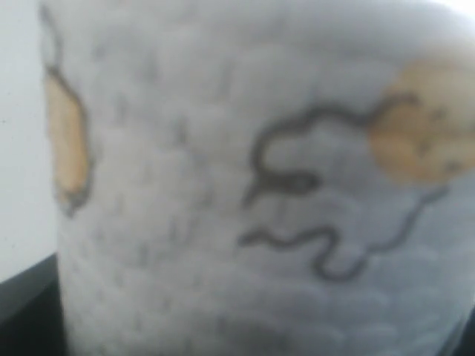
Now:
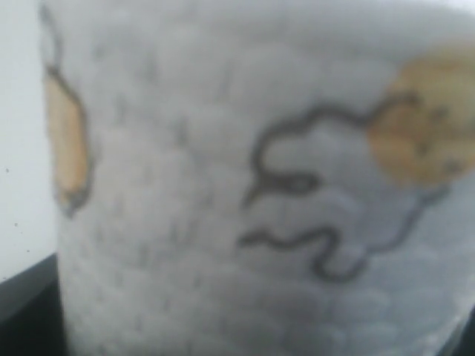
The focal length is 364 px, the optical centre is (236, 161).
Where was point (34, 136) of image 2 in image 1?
[17, 23]
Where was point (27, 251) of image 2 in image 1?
[13, 113]
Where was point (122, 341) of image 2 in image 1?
on the gripper
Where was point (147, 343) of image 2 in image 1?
on the gripper
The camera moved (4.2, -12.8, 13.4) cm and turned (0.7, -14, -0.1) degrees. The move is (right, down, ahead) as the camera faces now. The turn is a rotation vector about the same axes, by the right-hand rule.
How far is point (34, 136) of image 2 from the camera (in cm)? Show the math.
Match in image 1: (17, 23)
Lens distortion: small
Corrected for the turn = (17, 23) rotated by (-0.7, 14, 0.1) degrees = (125, 42)
Parallax in y = 42 − 136 = -94 px
Pixels from centre = 42 − 161 = -119 px
Depth = (focal length × move down − pixels from centre × move ahead) ÷ parallax = (364 × (-12.8) − (-119) × 13.4) ÷ (-94) = (-4659.2 − (-1594.6)) ÷ (-94) = -3064.6 ÷ (-94) = 32.6 cm
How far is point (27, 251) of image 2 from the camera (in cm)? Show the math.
Match in image 1: (13, 113)
Lens distortion: small
Corrected for the turn = (13, 113) rotated by (-0.7, 14, 0.1) degrees = (122, 122)
Parallax in y = 122 − 251 = -129 px
Pixels from centre = 122 − 161 = -39 px
Depth = (focal length × move down − pixels from centre × move ahead) ÷ parallax = (364 × (-12.8) − (-39) × 13.4) ÷ (-129) = (-4659.2 − (-522.6)) ÷ (-129) = -4136.6 ÷ (-129) = 32.1 cm
